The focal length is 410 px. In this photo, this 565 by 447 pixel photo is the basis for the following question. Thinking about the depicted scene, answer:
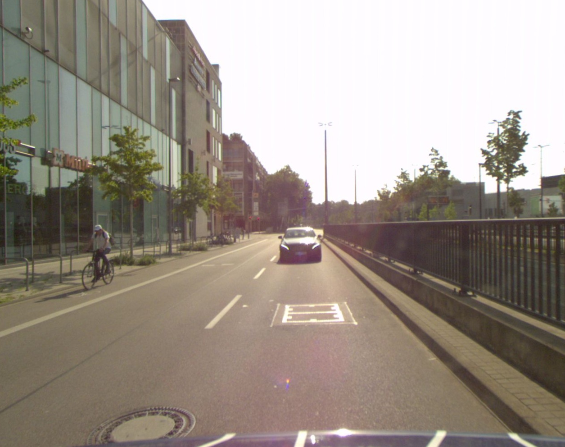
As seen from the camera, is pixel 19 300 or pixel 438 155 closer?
pixel 19 300

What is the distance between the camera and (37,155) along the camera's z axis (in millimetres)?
17914

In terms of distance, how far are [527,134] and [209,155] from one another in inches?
1411

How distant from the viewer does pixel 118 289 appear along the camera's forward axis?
1215 centimetres

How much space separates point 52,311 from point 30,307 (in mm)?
1132

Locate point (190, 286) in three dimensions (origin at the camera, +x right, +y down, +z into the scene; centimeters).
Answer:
(-261, 183, 1197)

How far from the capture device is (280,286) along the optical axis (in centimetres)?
1120

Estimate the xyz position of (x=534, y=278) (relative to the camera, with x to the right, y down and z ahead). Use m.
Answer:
(2.35, 0.51, 3.67)

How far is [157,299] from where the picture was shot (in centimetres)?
994

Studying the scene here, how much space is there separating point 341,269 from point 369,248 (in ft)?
5.23

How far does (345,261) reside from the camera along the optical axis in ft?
52.5

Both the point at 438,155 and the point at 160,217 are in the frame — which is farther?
the point at 160,217

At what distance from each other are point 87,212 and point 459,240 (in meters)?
27.0

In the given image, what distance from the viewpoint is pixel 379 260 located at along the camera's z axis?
11937 mm

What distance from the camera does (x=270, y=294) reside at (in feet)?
33.0

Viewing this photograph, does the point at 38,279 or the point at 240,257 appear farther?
the point at 240,257

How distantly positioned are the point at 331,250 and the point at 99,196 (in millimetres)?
13308

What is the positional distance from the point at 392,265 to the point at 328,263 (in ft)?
21.9

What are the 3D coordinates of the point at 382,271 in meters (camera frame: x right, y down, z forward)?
(2.50, 1.20, 10.01)

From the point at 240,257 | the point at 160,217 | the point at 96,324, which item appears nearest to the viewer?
the point at 96,324

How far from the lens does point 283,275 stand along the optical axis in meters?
13.8

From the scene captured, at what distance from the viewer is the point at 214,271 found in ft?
52.0

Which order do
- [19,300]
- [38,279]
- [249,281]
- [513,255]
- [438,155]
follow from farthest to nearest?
[438,155] → [38,279] → [249,281] → [19,300] → [513,255]
